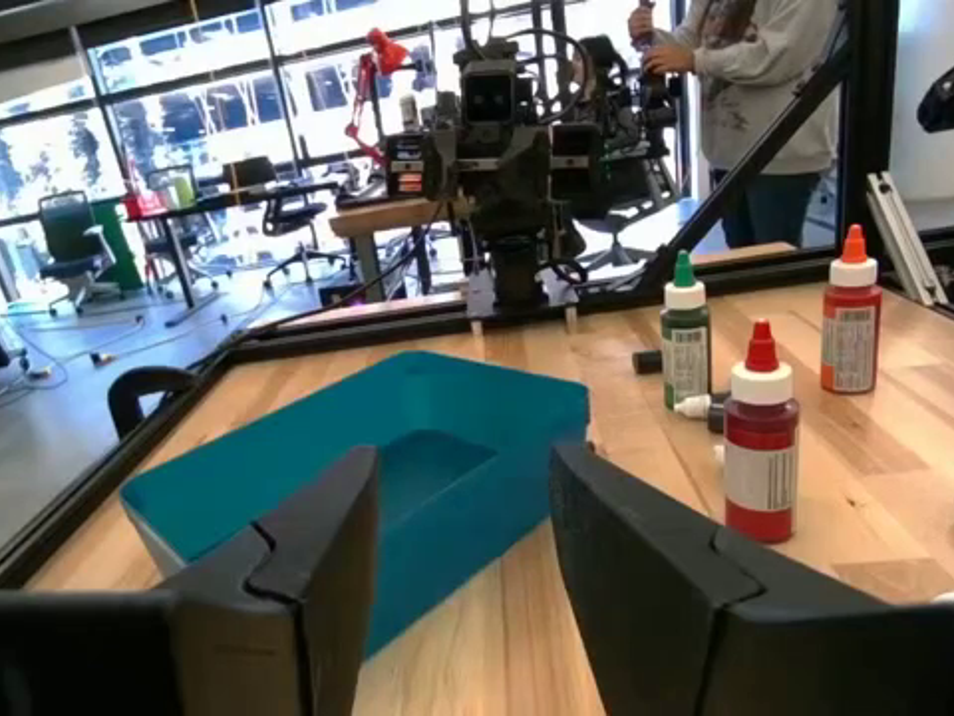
<question>To centre the red bottle at (760, 424) by extending the frame, which side should I extend, left or right?
A. left
B. right</question>
<answer>B</answer>
<question>Scanning the photo from top to bottom, which of the white cap at (849, 275) or the red bottle at (760, 424) would you reach first?
A. the white cap
B. the red bottle</question>
<answer>A</answer>
